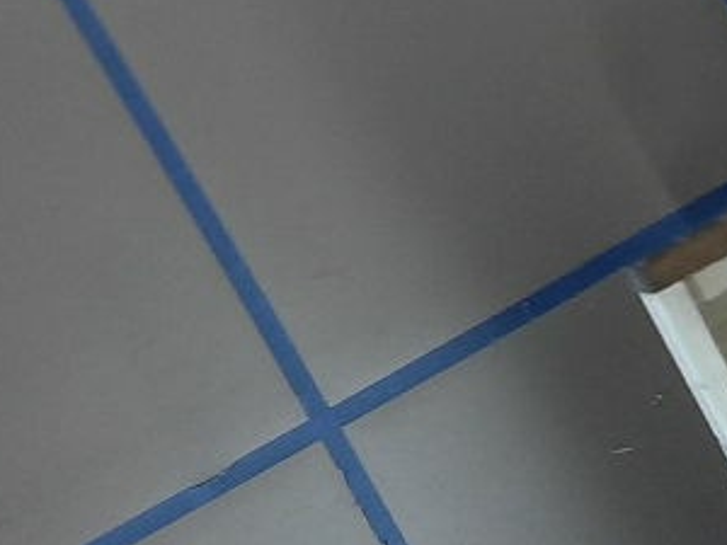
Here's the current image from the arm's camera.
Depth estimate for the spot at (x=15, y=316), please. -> 50.3 cm
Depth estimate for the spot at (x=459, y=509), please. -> 48.5 cm
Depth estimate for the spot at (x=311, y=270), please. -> 48.5 cm
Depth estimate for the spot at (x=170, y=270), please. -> 49.3 cm
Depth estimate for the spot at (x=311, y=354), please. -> 48.8 cm
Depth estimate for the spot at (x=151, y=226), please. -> 49.2 cm
